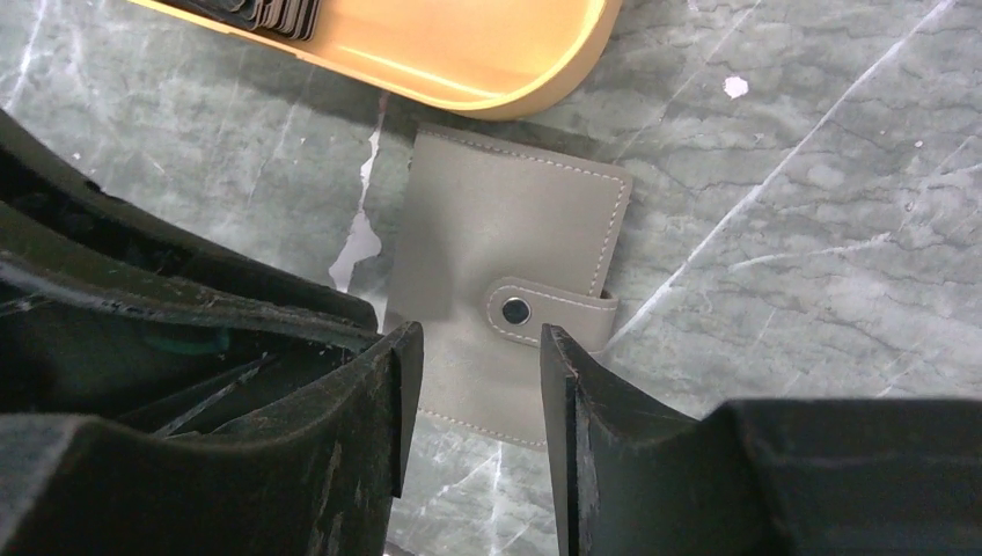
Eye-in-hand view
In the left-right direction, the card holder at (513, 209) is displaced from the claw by one centimetre right.
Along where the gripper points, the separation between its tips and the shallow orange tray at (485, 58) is nine centimetres.
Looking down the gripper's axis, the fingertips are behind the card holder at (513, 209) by four centimetres.
